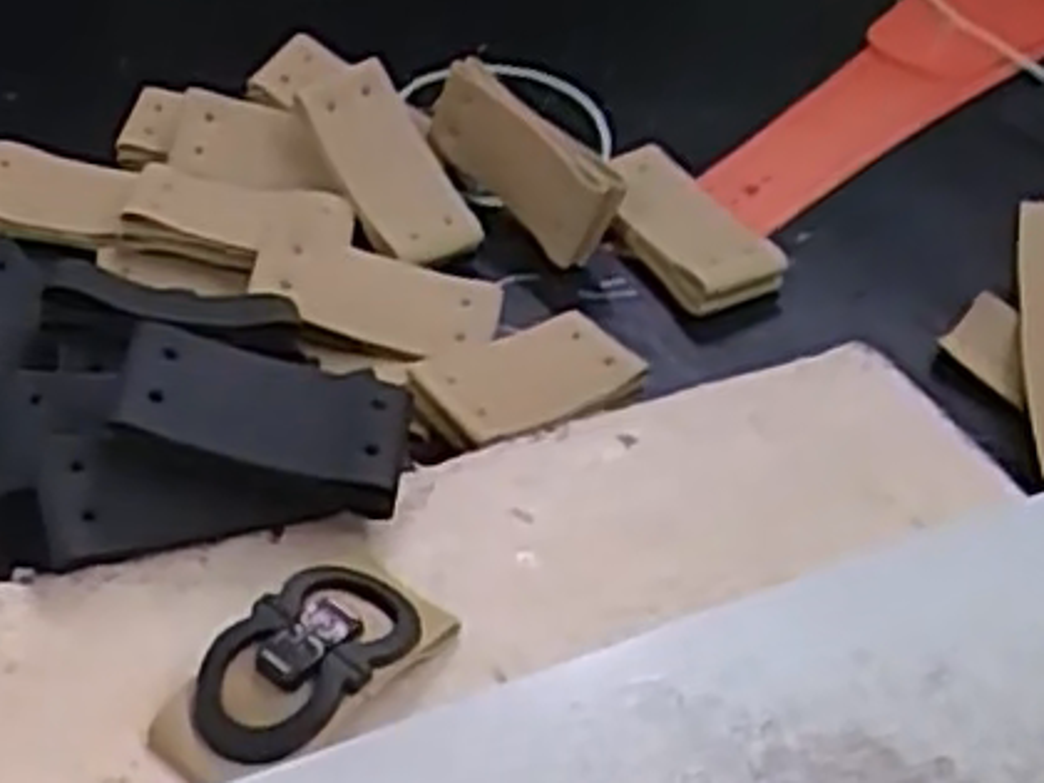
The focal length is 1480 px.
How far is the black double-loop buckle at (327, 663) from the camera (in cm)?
27.7
